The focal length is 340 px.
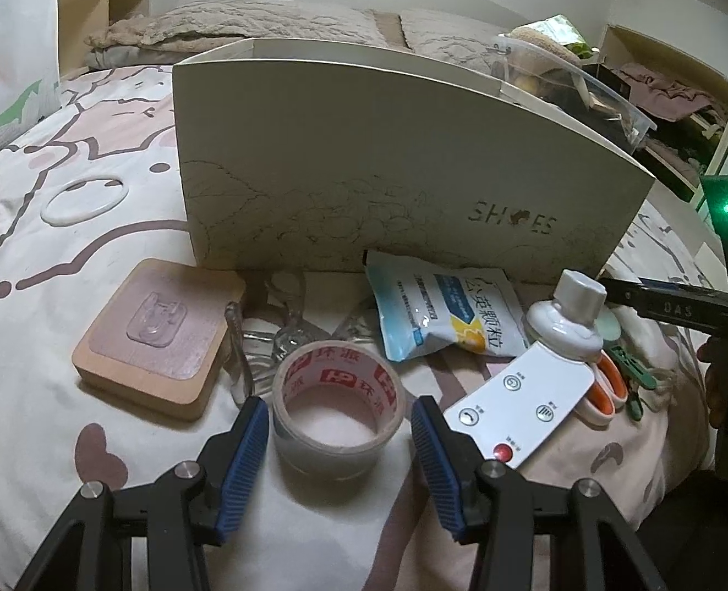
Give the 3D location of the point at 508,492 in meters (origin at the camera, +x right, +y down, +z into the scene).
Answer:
(0.035, 0.046, 0.065)

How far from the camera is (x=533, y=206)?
0.584 ft

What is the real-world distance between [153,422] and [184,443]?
0.016 m

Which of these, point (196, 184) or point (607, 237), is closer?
point (196, 184)

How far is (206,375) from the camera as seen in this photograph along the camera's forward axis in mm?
115

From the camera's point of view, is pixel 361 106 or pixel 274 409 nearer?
pixel 274 409

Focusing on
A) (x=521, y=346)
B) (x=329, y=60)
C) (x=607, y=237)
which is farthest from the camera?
(x=329, y=60)

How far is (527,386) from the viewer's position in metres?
0.140

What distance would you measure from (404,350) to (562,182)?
13.7 centimetres

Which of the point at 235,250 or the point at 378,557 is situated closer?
the point at 378,557

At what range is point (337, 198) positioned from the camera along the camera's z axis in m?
0.160

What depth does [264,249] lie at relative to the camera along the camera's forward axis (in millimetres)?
176

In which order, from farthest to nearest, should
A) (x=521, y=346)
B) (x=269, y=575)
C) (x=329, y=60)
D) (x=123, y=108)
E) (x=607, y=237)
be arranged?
(x=123, y=108), (x=329, y=60), (x=607, y=237), (x=521, y=346), (x=269, y=575)

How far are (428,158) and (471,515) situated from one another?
145 mm

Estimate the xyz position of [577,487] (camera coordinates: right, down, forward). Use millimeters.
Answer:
(56, 47, 63)

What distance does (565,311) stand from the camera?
0.157 meters

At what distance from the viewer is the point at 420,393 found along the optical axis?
142 millimetres

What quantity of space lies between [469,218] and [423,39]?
3.296ft

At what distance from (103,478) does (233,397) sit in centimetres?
6.4

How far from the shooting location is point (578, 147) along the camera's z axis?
0.490 feet

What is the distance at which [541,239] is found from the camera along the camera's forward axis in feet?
0.649

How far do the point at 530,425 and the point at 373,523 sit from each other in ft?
0.249

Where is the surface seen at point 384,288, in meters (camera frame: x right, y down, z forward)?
(0.010, -0.003, 0.165)
